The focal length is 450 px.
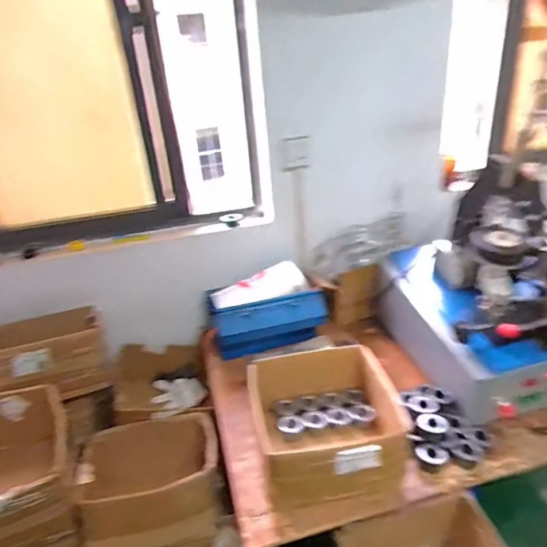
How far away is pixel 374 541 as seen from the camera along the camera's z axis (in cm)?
100.3

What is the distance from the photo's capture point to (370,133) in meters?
1.803

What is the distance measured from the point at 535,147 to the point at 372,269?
64.7 cm

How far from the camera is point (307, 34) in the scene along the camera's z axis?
1.303 m

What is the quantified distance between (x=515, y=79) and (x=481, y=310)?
899mm

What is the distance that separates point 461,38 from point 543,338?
50.19 inches

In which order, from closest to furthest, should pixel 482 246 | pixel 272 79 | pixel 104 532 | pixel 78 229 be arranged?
pixel 104 532 < pixel 482 246 < pixel 272 79 < pixel 78 229

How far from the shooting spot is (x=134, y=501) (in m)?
1.024

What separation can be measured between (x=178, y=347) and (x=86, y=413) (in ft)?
1.227

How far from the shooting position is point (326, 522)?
38.19 inches

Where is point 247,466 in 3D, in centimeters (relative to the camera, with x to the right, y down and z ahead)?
(-6.5, 47.7, 110.1)

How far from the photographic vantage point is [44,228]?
1.434 m

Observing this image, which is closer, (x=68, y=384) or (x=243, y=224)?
(x=68, y=384)

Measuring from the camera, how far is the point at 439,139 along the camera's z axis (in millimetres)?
1937

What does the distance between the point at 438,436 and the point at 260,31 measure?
3.713 feet

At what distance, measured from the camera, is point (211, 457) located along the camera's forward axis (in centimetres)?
117.1

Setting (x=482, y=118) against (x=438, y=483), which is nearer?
(x=438, y=483)

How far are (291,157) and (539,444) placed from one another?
1050 mm

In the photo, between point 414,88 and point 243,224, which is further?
point 414,88

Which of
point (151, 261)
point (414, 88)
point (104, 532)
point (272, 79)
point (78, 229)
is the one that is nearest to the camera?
point (104, 532)

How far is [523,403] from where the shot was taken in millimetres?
1142

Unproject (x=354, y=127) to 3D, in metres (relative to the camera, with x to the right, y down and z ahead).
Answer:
(0.317, -0.568, 1.740)

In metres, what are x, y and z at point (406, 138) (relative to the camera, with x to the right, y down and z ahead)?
(0.565, -0.575, 1.894)
